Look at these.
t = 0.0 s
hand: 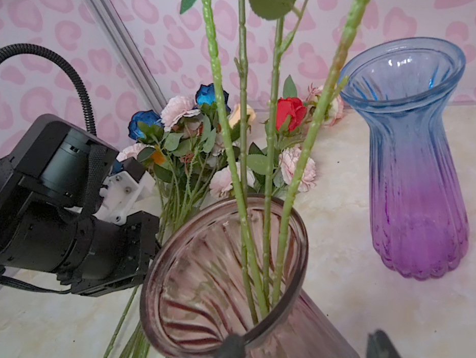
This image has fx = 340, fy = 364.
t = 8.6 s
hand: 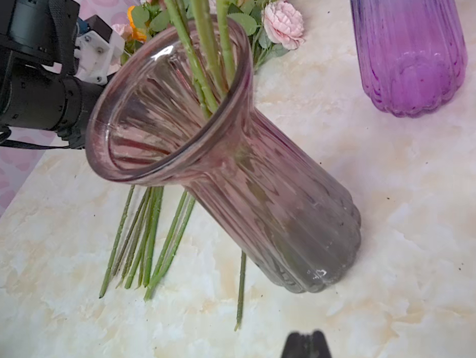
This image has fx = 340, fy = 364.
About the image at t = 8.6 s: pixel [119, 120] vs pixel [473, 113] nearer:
Pixel [119, 120]
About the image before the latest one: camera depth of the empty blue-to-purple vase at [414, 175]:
274 mm
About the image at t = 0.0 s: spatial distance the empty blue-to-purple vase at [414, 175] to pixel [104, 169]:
280 mm
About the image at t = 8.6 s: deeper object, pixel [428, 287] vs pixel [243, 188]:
Pixel [428, 287]
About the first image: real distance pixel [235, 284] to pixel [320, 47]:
511 mm
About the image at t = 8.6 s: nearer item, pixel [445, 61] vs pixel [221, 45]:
Pixel [221, 45]
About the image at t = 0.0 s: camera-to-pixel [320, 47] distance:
621 mm
